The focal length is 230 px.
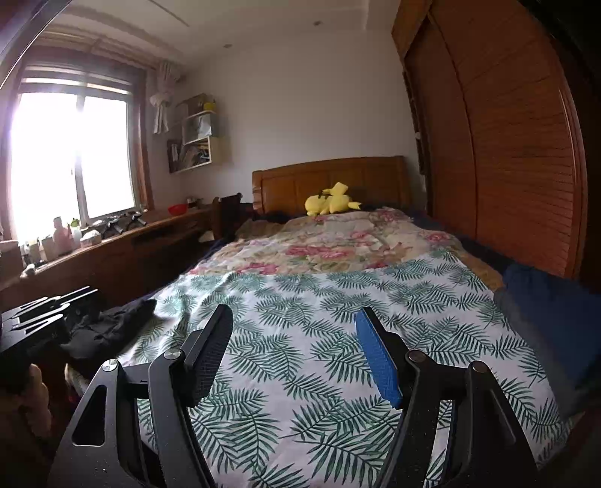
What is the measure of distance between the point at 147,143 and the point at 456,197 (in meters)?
2.646

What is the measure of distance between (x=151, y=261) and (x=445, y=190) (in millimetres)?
2124

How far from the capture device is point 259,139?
214.9 cm

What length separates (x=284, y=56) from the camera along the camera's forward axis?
1823 millimetres

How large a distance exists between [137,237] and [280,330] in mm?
1341

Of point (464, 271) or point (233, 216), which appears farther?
point (233, 216)

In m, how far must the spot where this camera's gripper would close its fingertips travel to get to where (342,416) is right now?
0.290

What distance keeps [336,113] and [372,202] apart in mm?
933

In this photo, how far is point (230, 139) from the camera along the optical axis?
220.0 cm

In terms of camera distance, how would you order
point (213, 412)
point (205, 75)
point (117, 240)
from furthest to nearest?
1. point (205, 75)
2. point (117, 240)
3. point (213, 412)

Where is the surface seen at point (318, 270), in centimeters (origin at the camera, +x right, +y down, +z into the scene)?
(10.3, 9.0, 96.2)

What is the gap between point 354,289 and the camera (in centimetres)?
74.5

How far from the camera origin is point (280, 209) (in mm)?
2172

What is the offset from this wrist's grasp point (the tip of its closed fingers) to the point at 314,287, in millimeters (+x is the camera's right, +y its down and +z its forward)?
(73, 100, 678)

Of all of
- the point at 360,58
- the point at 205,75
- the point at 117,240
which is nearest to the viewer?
the point at 117,240

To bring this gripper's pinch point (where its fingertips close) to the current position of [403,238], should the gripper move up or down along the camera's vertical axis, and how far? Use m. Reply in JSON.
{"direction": "up", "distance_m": 0.089}

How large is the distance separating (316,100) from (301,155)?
60.6 cm

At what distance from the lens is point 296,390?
0.366 metres

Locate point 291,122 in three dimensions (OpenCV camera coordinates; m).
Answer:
(-0.023, -1.249, 2.039)

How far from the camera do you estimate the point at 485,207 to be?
80.4cm

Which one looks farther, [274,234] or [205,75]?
[205,75]

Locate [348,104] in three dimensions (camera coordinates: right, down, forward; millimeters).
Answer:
(529, -1391, 1878)

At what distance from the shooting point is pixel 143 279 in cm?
135.4

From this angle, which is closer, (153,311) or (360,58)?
(153,311)

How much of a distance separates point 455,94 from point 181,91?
281.6 cm

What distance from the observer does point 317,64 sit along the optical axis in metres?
1.795

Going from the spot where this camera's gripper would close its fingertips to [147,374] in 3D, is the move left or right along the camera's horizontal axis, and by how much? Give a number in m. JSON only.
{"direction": "left", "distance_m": 0.058}
